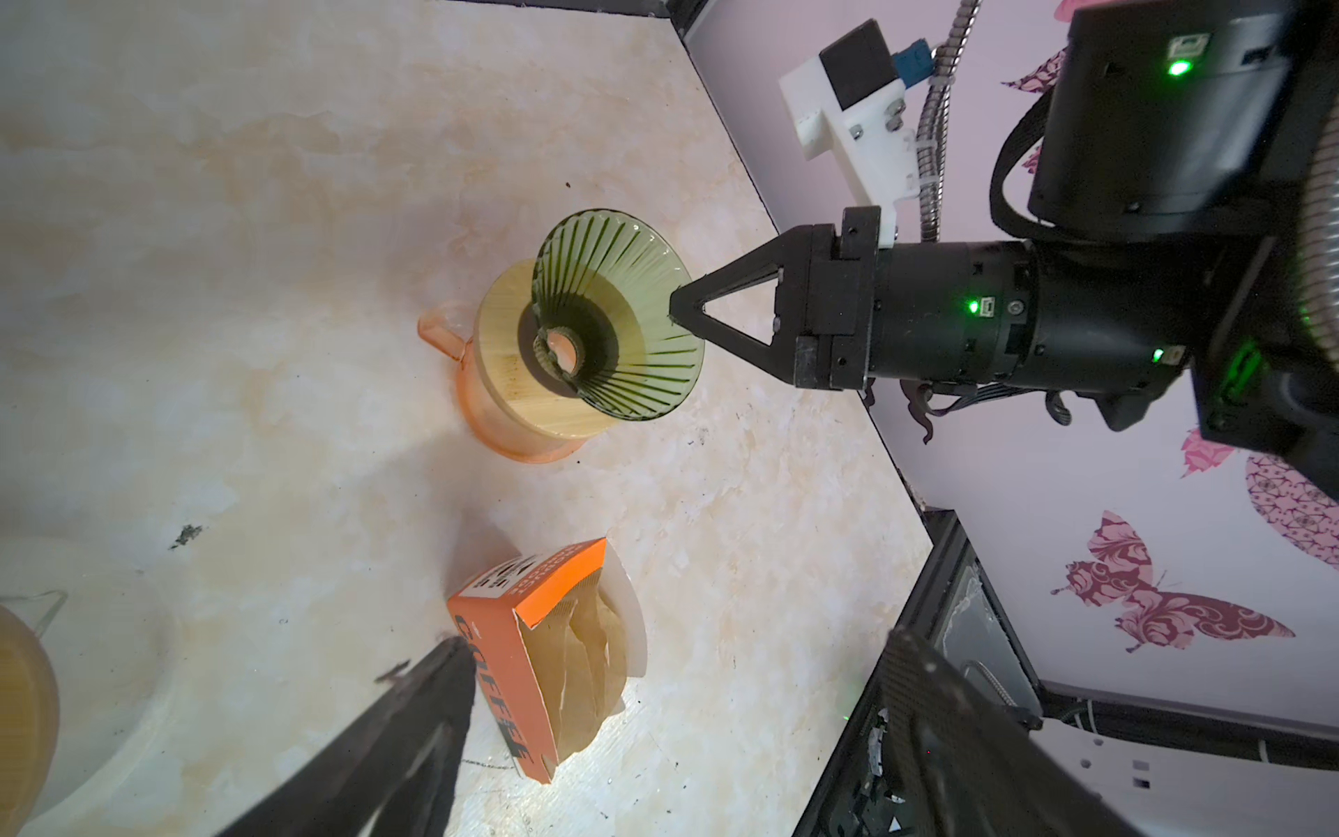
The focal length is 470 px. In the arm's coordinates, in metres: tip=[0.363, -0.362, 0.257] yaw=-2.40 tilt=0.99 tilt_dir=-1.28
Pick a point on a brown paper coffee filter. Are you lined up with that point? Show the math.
Brown paper coffee filter: at (579, 640)
Going straight down, the gripper lands at: (447, 622)
Gap right in the picture ≈ 0.043 m
Gap up in the picture ≈ -0.006 m
Picture right, in the arm's axes = (cos(yaw), sin(yaw)) = (cos(-2.40), sin(-2.40)) = (-0.737, -0.675)
Picture up, in the arm's axes = (-sin(yaw), cos(yaw)) = (0.675, -0.737)
Move = gap right × picture right + gap up × picture up = 0.043 × (-0.737, -0.675) + (-0.006) × (0.675, -0.737) = (-0.036, -0.025) m
New position = tip + move = (0.363, -0.362) + (-0.036, -0.025) = (0.327, -0.387) m
Length of the move = √((-0.036)² + (-0.025)²) = 0.044 m
Lined up (within 0.02 m)? 0.044 ≥ 0.02, so no
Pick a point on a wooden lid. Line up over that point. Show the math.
Wooden lid: at (495, 333)
Going straight down, the gripper lands at: (447, 622)
Gap right in the picture ≈ -0.018 m (measured parallel to the ground, though from here the point appears right of the landing spot)
Gap up in the picture ≈ 0.130 m
Picture right, in the arm's axes = (cos(yaw), sin(yaw)) = (cos(-2.40), sin(-2.40)) = (-0.737, -0.675)
Picture up, in the arm's axes = (-sin(yaw), cos(yaw)) = (0.675, -0.737)
Move = gap right × picture right + gap up × picture up = -0.018 × (-0.737, -0.675) + 0.130 × (0.675, -0.737) = (0.101, -0.084) m
New position = tip + move = (0.363, -0.362) + (0.101, -0.084) = (0.464, -0.446) m
Length of the move = √(0.101² + (-0.084)²) = 0.131 m
Already lined up (within 0.02 m)? 0.131 ≥ 0.02, so no
